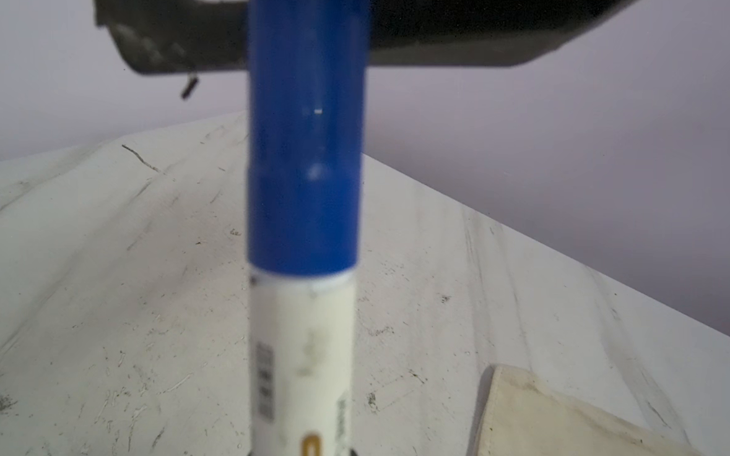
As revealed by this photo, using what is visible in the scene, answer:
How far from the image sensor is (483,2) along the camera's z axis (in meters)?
0.073

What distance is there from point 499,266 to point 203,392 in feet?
1.054

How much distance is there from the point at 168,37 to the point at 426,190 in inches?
19.78

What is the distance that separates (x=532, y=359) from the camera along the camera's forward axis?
1.168 ft

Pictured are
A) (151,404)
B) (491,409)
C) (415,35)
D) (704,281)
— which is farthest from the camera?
(704,281)

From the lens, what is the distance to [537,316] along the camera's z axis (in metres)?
0.405

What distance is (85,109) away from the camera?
424mm

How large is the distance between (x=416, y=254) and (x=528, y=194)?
225 mm

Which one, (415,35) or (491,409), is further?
(491,409)

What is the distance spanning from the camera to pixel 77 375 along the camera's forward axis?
0.229 m

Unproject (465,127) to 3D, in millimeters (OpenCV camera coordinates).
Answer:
(130, -127, 592)

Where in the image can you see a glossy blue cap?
[307, 90]

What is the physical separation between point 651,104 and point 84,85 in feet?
1.986

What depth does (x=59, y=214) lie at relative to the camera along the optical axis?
332mm

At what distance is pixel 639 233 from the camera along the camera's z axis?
1.750 ft

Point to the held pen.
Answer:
(303, 373)

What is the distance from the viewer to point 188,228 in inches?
14.44

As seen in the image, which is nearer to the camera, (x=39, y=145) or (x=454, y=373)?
(x=454, y=373)

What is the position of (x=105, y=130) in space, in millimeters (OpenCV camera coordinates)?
(-303, -106, 452)
